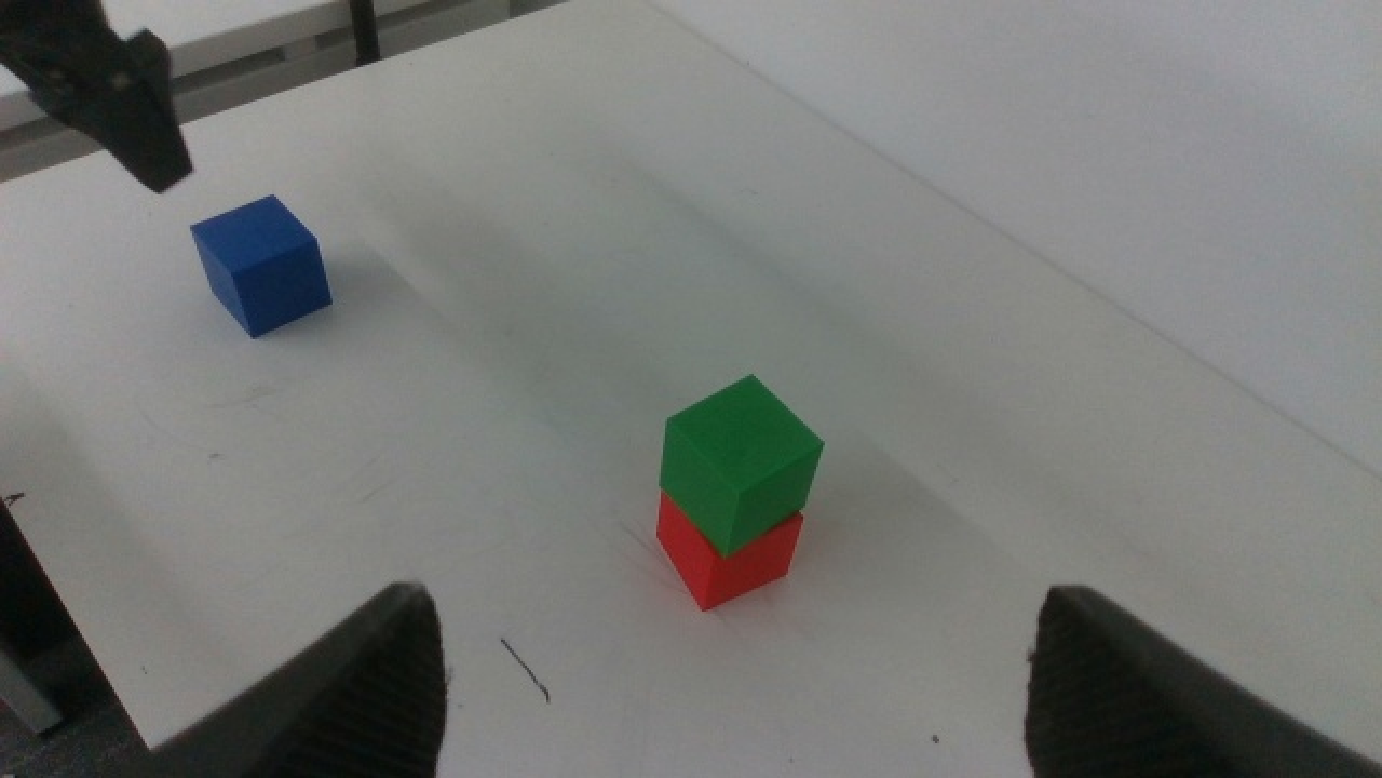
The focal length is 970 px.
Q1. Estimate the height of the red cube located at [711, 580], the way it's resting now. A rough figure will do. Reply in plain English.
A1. In this pose, the height of the red cube located at [711, 580] is 4 cm.

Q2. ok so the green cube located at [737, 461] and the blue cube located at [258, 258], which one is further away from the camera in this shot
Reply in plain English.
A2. Measured from the camera, the farther of the green cube located at [737, 461] and the blue cube located at [258, 258] is the blue cube.

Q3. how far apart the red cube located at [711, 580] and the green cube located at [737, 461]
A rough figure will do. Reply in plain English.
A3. Between the red cube located at [711, 580] and the green cube located at [737, 461], the distance is 7 cm.

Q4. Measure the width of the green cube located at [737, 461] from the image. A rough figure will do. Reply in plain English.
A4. Width-wise, the green cube located at [737, 461] comes in at 7 cm.

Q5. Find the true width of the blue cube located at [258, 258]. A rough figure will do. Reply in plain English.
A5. The blue cube located at [258, 258] has a width of 7 cm.

